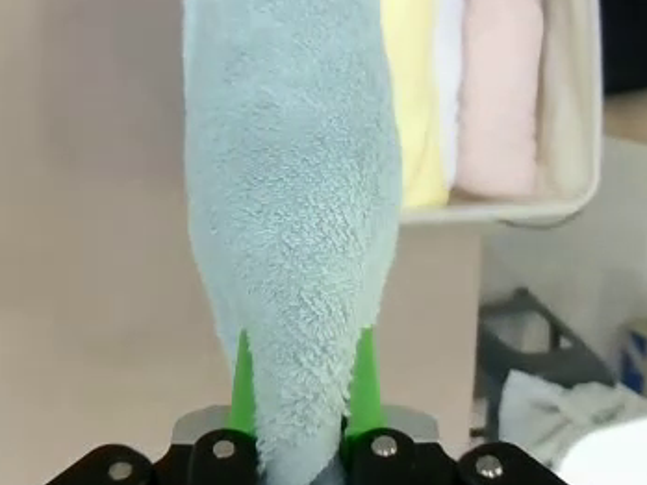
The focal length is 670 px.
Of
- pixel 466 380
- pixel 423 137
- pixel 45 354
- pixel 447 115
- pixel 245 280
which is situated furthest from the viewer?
pixel 466 380

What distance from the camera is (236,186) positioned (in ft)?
0.471

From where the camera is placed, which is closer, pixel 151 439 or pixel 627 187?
pixel 151 439

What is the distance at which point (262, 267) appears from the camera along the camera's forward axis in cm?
13.6

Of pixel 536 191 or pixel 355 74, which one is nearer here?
pixel 355 74

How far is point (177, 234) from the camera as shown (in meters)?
0.588

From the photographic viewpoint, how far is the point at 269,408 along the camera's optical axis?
122mm

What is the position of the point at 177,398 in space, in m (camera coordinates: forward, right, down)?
(0.620, -0.138, 0.150)

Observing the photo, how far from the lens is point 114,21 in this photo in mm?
538

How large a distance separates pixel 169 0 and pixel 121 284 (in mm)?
255

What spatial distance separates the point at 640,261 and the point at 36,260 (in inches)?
64.74

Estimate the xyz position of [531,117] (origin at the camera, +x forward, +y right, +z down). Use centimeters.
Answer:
(56.0, 18.2, -10.7)

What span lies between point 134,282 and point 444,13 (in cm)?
35.5

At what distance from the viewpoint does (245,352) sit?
13.1 centimetres

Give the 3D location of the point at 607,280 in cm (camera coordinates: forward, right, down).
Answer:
(173.1, 77.5, 11.2)

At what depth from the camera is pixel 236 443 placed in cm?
10.7

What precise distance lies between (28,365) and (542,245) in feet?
4.483

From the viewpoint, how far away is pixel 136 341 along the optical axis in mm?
599

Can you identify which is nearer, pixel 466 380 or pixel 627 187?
pixel 466 380

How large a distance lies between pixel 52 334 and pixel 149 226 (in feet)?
0.450

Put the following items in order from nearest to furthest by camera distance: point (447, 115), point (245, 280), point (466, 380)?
point (245, 280), point (447, 115), point (466, 380)

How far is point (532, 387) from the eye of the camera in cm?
124.1

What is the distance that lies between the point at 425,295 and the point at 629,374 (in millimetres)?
1385
